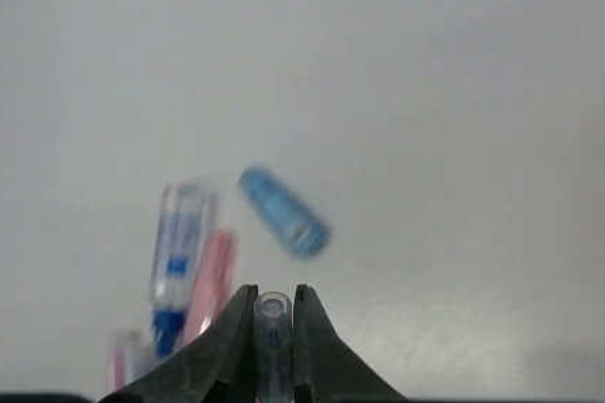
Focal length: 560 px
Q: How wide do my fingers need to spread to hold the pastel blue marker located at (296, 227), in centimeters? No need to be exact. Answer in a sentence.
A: Measured across, the pastel blue marker located at (296, 227) comes to 3 centimeters.
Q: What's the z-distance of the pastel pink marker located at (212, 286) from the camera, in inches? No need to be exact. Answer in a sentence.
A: The pastel pink marker located at (212, 286) sits 16 inches from the camera.
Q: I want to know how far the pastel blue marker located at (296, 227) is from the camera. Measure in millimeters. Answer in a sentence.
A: The pastel blue marker located at (296, 227) sits 369 millimeters from the camera.
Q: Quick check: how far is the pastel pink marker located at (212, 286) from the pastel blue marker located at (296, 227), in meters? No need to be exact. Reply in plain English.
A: Straight-line distance, the pastel pink marker located at (212, 286) to the pastel blue marker located at (296, 227): 0.08 meters.
